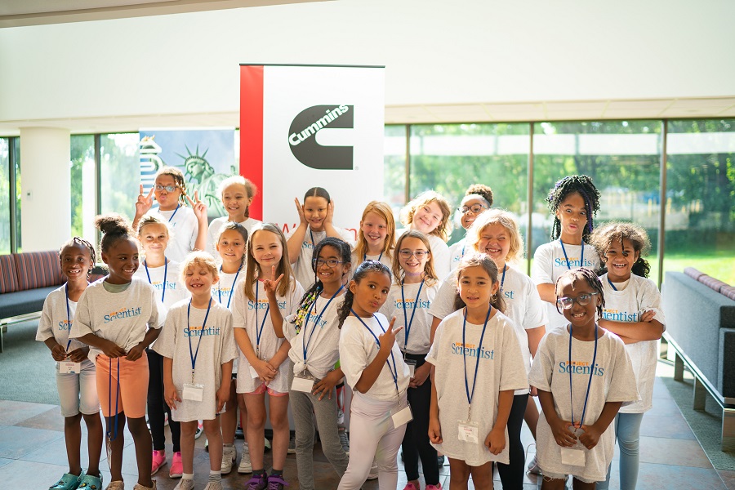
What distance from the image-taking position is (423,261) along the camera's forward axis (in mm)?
3012

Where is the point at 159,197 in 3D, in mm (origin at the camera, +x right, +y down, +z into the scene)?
(-1481, -341, 4086)

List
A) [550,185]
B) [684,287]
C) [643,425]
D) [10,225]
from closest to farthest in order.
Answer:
1. [643,425]
2. [684,287]
3. [550,185]
4. [10,225]

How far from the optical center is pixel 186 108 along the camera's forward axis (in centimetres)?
747

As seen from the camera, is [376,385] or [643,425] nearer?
[376,385]

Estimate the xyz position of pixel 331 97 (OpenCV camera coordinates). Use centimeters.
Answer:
(-24, -99, 386)

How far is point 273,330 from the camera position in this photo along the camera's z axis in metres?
3.09

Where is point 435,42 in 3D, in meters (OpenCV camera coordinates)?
(0.77, -2.29, 6.47)

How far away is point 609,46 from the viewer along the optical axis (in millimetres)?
6043

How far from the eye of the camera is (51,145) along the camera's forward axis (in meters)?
9.39

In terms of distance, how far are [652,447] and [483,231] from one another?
225cm

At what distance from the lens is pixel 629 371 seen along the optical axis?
2.42 metres

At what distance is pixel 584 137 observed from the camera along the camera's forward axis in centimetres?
802

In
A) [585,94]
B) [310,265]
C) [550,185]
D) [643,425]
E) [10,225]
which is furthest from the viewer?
[10,225]

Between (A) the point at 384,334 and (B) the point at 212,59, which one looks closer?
(A) the point at 384,334

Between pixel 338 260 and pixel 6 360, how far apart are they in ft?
16.3

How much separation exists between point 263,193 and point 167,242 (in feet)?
2.35

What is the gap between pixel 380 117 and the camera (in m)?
3.89

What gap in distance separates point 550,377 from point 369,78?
231 centimetres

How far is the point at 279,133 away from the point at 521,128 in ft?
17.3

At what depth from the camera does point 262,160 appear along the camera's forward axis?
12.8 ft

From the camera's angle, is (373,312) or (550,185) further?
(550,185)

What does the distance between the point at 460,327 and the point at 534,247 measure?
606 cm
